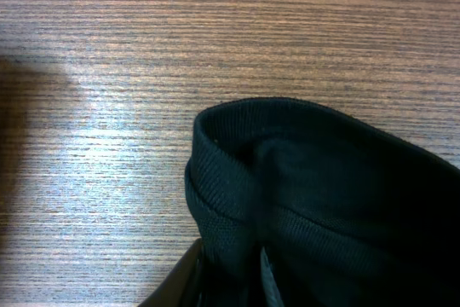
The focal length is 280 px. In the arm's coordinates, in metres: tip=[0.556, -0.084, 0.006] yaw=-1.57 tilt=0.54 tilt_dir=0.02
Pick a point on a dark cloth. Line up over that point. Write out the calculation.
Dark cloth: pixel (378, 228)
Where the gripper would land: (234, 252)
Gap right in the picture ≈ 0.055 m
Gap up in the picture ≈ 0.007 m
Picture right, in the arm's axes = (cos(yaw), sin(yaw)) = (cos(-1.57), sin(-1.57)) = (0.001, -1.000)
Picture up, in the arm's axes = (-sin(yaw), cos(yaw)) = (1.000, 0.001)
Move = gap right · picture right + gap up · picture up = 0.055 · (0.001, -1.000) + 0.007 · (1.000, 0.001) = (0.007, -0.055) m
Goal = tip + move = (0.556, -0.084) + (0.007, -0.055) = (0.563, -0.139) m
Distance to move = √(0.007² + (-0.055)²) = 0.055 m
Already lined up (within 0.02 m)? 0.055 ≥ 0.02, so no
